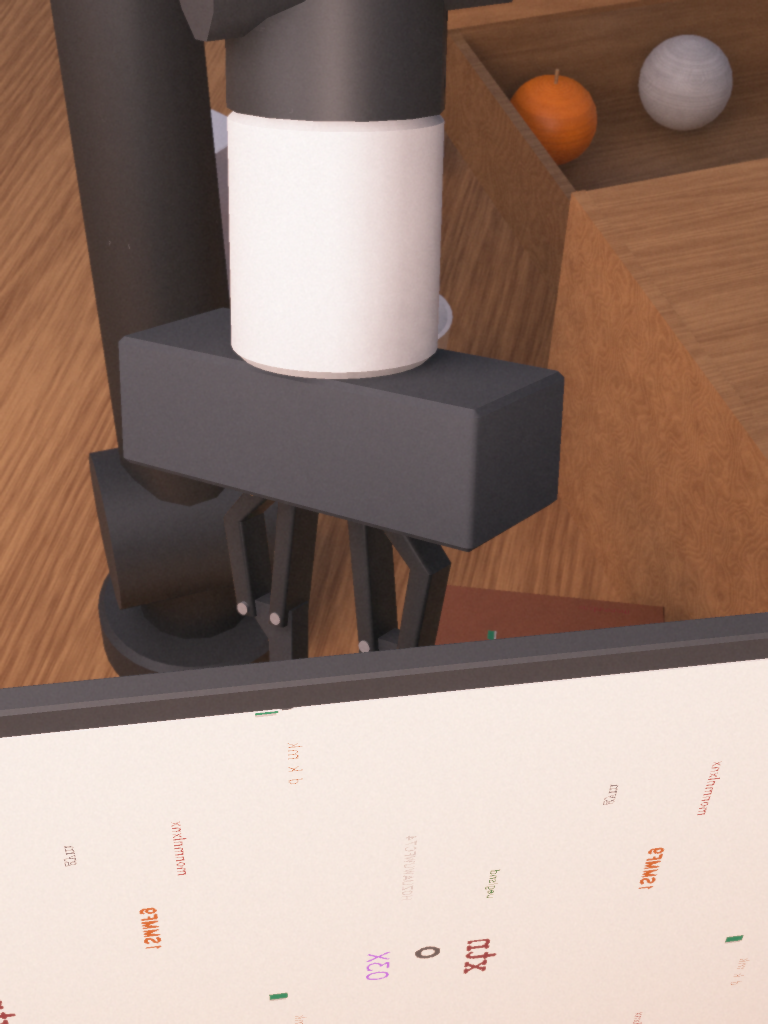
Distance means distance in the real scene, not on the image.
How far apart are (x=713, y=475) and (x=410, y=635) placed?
34.5cm

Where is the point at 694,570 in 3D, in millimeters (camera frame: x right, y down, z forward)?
(173, 33, 877)

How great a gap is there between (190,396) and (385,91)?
12.5 centimetres

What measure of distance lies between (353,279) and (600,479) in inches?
20.40

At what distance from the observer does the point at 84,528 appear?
3.341 feet

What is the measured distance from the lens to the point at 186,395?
1.737 feet

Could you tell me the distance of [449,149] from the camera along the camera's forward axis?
52.58 inches

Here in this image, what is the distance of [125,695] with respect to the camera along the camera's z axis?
35.9 centimetres

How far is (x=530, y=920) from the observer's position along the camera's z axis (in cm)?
45.9

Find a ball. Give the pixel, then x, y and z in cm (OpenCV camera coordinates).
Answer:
(685, 82), at (21.2, -30.2, 110.7)

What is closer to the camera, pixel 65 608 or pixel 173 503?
pixel 173 503

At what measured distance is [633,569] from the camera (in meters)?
0.959

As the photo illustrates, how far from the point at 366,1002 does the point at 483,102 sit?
0.729 metres

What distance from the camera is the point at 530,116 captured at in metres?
1.081

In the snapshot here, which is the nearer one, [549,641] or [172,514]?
[549,641]

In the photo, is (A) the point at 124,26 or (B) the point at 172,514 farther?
(B) the point at 172,514

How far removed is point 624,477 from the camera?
3.088 feet

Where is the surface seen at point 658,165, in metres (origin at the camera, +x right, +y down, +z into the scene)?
(0.196, -0.248, 1.124)
